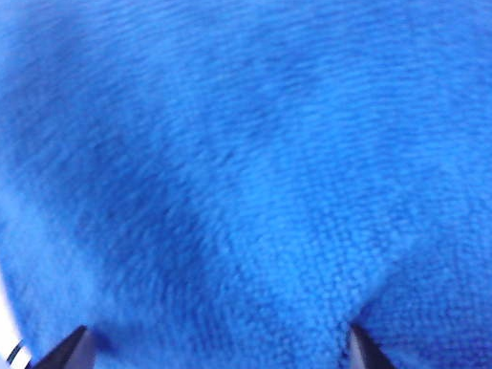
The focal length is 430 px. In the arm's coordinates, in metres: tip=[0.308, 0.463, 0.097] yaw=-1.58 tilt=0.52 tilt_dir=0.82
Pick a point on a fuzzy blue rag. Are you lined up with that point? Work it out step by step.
Fuzzy blue rag: at (232, 160)
Where the gripper would land: (229, 319)
Error right in the picture ≈ -0.003 m
Error up in the picture ≈ 0.036 m
Picture right, in the arm's axes = (cos(yaw), sin(yaw)) = (cos(-1.58), sin(-1.58)) = (-0.009, -1.000)
Picture up, in the arm's axes = (-sin(yaw), cos(yaw)) = (1.000, -0.009)
Move = error right × picture right + error up × picture up = -0.003 × (-0.009, -1.000) + 0.036 × (1.000, -0.009) = (0.036, 0.003) m
Target = tip + move = (0.308, 0.463) + (0.036, 0.003) = (0.344, 0.466) m
Distance to move = √(0.036² + 0.003²) = 0.036 m
Lined up (within 0.02 m)? 0.036 ≥ 0.02, so no
